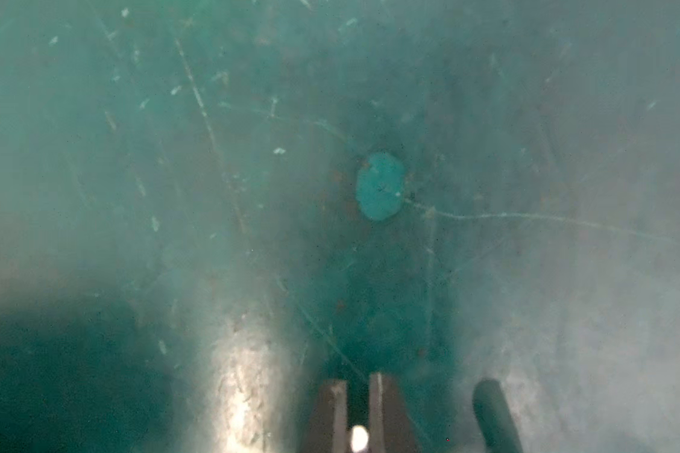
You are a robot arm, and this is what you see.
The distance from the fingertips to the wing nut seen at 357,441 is 1.6 cm.
